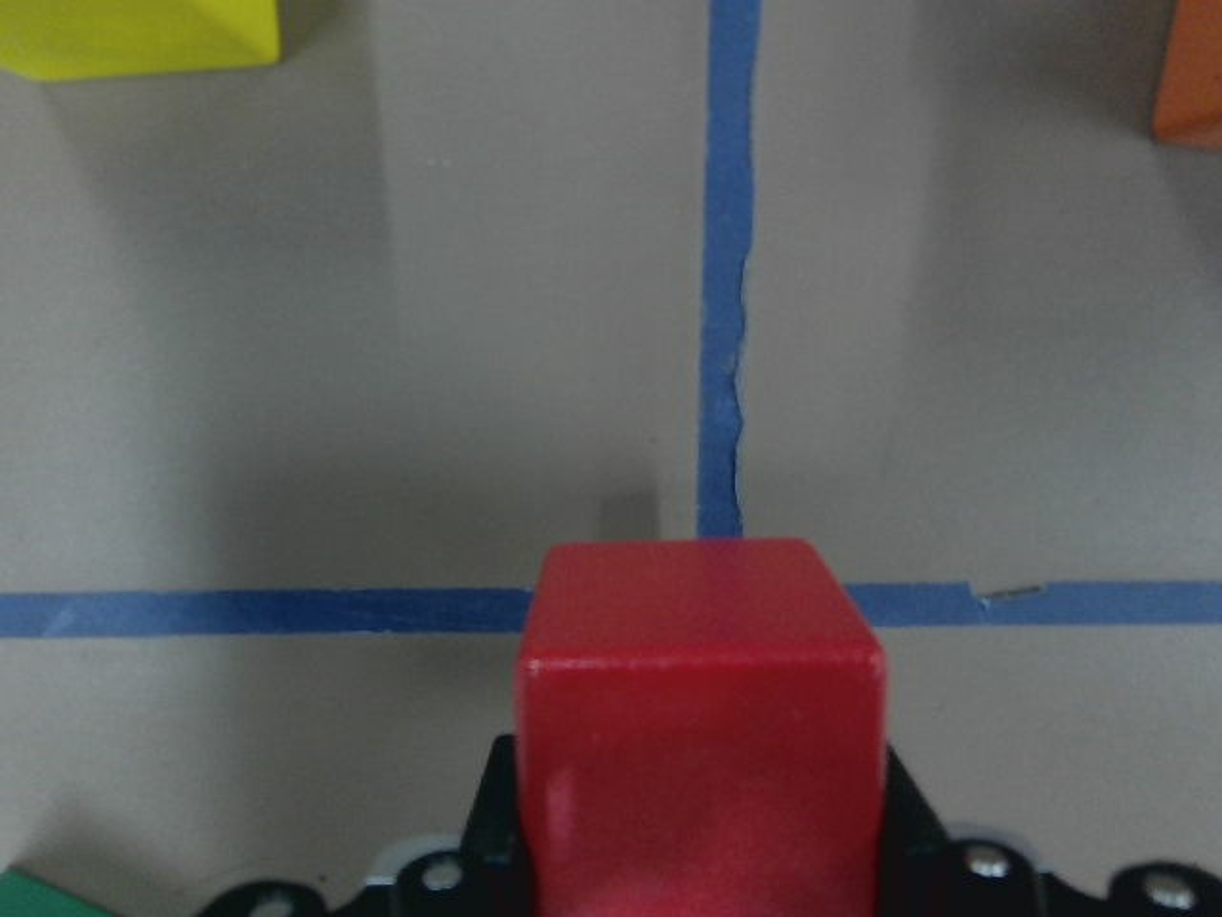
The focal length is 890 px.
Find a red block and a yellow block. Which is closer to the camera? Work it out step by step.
Red block: at (701, 679), depth ≈ 11.8 cm
Yellow block: at (52, 39), depth ≈ 14.5 cm
Compare the depths: 11.8 < 14.5
Answer: red block
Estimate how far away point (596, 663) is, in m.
0.118
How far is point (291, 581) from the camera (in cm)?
19.1
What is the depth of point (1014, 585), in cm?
19.6
